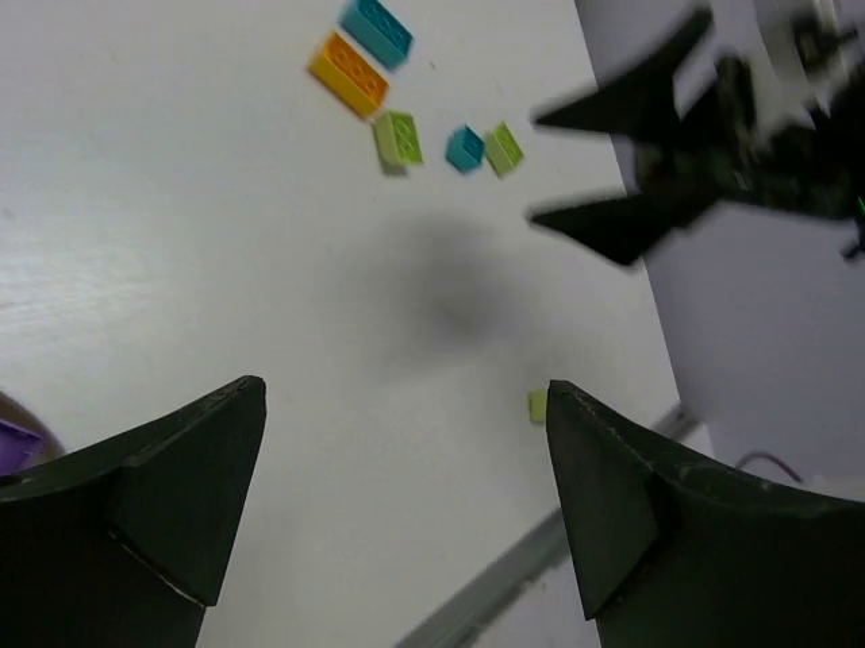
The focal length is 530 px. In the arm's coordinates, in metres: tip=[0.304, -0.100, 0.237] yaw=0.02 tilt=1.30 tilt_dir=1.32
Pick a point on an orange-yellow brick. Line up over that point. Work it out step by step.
Orange-yellow brick: pixel (341, 68)
Spot straight below the gripper: (151, 440)
Offset right in the image: about 0.088 m
Offset up in the image: about 0.301 m
Image right, in the arm's axes = (cos(yaw), sin(yaw)) = (cos(0.02), sin(0.02)) = (1.000, 0.020)
Image up, in the arm's axes = (-sin(yaw), cos(yaw)) = (-0.020, 1.000)
Move = offset right * image right + offset up * image up = 0.088 * (1.000, 0.020) + 0.301 * (-0.020, 1.000) = (0.082, 0.303) m
New position = tip + move = (0.304, -0.100) + (0.082, 0.303) = (0.386, 0.203) m
Length of the move = sqrt(0.082^2 + 0.303^2) = 0.314 m
Lined up before moving (within 0.02 m)? 0.314 >= 0.02, so no
